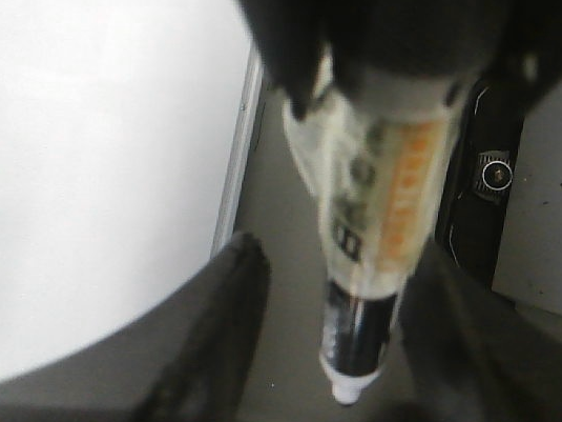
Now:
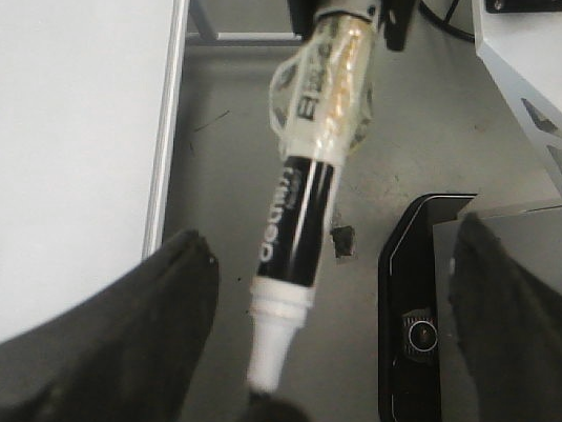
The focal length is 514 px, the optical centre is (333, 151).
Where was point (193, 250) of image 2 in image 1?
on the gripper
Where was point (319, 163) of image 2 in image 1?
moved
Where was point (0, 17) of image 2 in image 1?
out of view
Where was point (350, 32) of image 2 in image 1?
moved
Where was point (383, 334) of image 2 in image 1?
[453, 170]
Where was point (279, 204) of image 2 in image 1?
moved
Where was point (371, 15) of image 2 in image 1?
moved
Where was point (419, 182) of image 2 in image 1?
hidden
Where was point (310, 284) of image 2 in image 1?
on the gripper
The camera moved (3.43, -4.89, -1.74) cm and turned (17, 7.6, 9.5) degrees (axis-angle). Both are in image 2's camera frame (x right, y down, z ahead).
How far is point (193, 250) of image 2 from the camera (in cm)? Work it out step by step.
Same point in image 1: it moves with the camera, so can't triangulate
Depth by eye ≈ 10.7 cm
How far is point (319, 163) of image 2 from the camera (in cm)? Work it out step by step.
Same point in image 1: it moved, so can't triangulate
Depth by eye ≈ 12.6 cm
